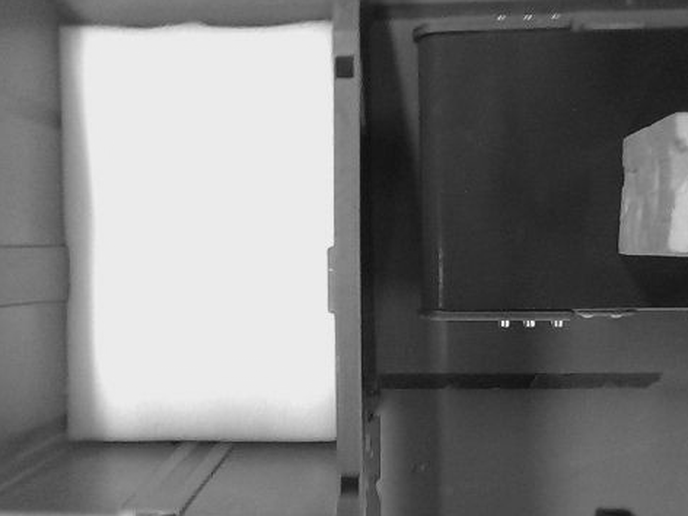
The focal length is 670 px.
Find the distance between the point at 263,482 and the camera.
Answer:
Roughly 35.4 centimetres.
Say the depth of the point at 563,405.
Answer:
Roughly 42.7 centimetres.
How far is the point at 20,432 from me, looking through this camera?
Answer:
Roughly 35.9 centimetres.
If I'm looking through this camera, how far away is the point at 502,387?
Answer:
Roughly 42.9 centimetres.
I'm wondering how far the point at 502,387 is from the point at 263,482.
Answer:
Roughly 16.7 centimetres.
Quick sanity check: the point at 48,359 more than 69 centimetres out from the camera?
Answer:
No.
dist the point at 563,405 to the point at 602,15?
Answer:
Roughly 24.4 centimetres.
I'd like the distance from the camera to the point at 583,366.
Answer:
Roughly 42.6 centimetres.
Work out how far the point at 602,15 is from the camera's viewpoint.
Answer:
Roughly 42.4 centimetres.
